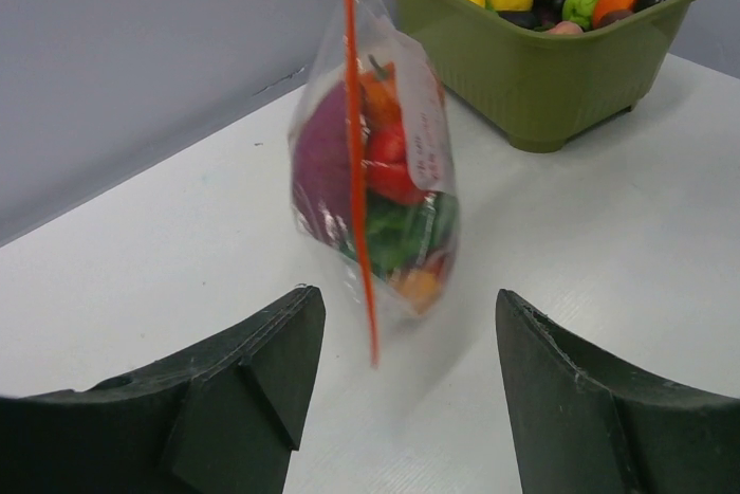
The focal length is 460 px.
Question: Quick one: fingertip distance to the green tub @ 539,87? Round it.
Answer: 17 inches

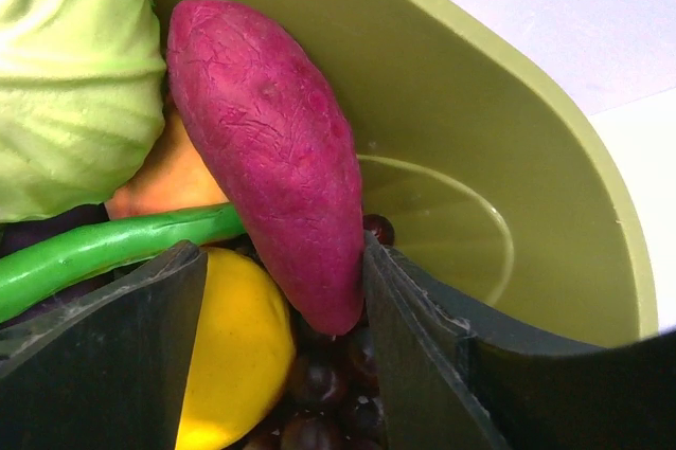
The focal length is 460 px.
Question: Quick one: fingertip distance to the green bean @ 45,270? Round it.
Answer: 3 inches

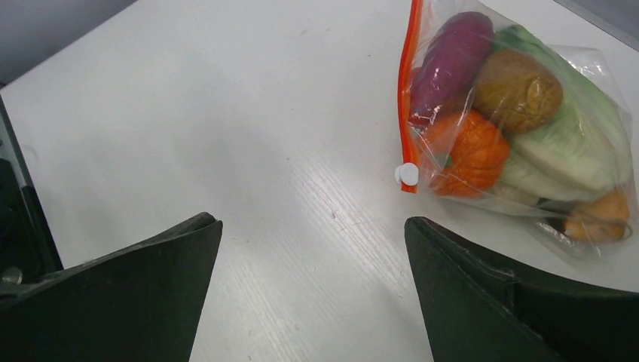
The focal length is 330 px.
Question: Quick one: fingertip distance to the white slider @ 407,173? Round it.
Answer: 4 inches

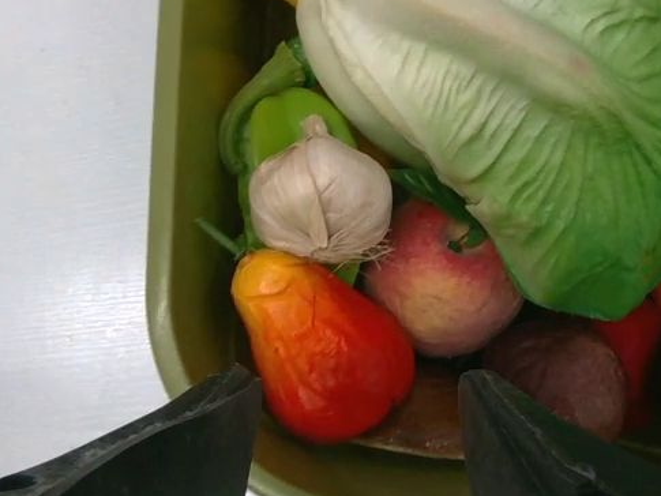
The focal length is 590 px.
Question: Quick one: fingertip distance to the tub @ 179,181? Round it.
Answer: 4 inches

